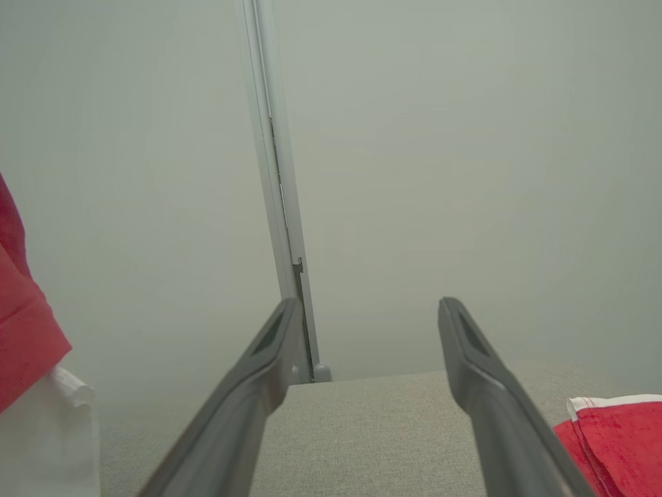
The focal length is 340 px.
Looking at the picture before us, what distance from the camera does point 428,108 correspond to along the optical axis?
27.06 inches

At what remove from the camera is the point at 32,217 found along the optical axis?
78.5 cm

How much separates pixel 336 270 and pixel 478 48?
0.52 m

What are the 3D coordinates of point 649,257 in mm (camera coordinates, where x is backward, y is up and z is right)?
(-671, -17, 699)

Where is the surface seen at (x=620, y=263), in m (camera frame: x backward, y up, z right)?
(-0.681, -0.030, 0.636)

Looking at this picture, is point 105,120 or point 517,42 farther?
point 105,120

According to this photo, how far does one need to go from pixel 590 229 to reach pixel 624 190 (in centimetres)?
10.2

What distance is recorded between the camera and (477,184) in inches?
27.42

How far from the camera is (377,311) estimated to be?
76.2 centimetres

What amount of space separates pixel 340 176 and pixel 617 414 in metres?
0.60

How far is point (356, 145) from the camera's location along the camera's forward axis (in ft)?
2.34

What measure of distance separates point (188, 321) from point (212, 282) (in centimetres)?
11.1

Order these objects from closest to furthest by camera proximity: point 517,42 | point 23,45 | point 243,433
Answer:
point 243,433 < point 517,42 < point 23,45

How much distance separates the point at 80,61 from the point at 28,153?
221 millimetres

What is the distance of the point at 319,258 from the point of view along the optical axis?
2.482ft

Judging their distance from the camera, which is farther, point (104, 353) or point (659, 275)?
point (104, 353)

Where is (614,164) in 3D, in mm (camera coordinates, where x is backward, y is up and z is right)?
(-657, 176, 584)

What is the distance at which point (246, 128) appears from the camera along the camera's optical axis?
731 millimetres

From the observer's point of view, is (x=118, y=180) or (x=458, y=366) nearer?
(x=458, y=366)

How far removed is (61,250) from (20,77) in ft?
1.17

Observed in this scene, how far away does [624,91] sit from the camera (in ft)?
2.08

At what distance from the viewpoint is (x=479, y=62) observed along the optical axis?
663 mm

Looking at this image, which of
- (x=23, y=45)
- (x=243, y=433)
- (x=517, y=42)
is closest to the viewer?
(x=243, y=433)
